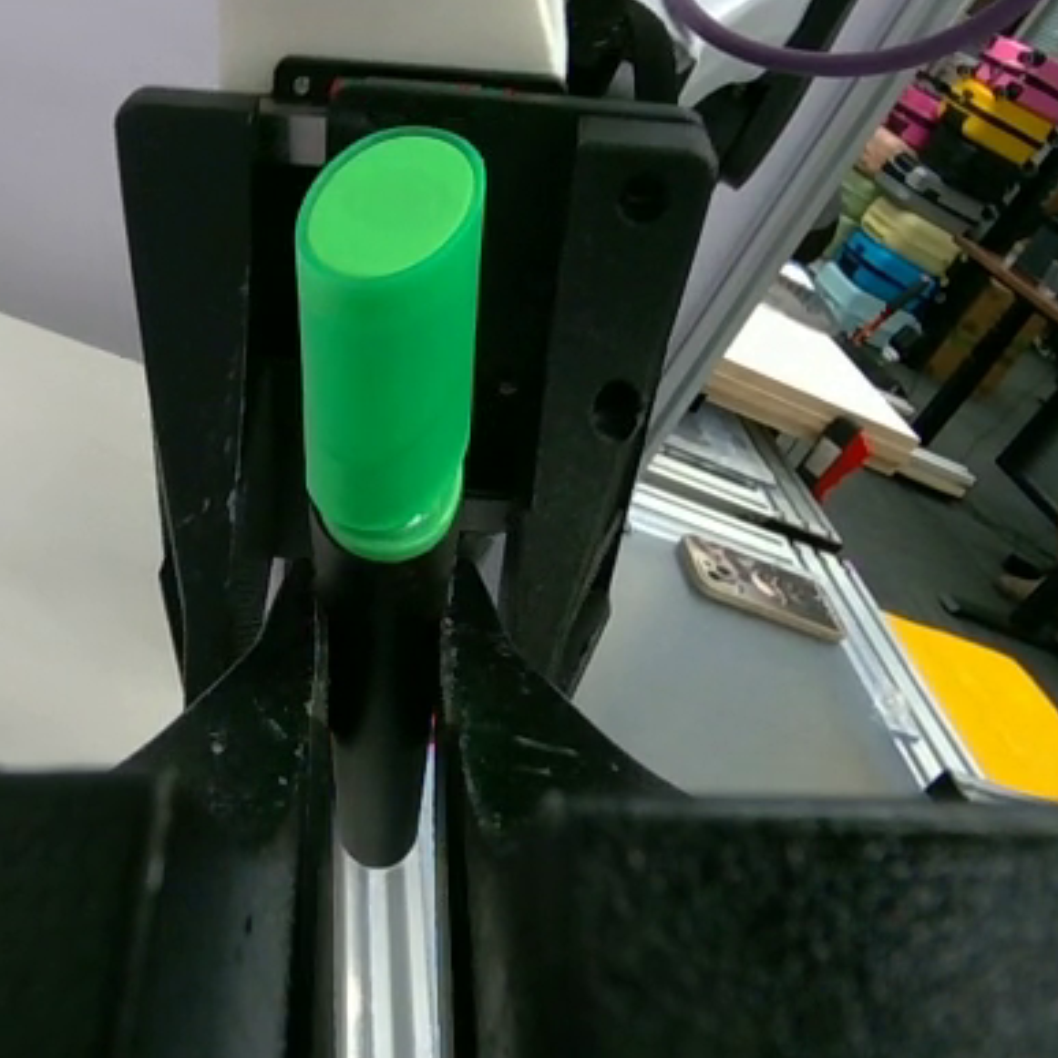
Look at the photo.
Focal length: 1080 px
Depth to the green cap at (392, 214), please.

The green cap at (392, 214) sits about 90 mm away.

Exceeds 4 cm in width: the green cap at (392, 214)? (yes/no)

no

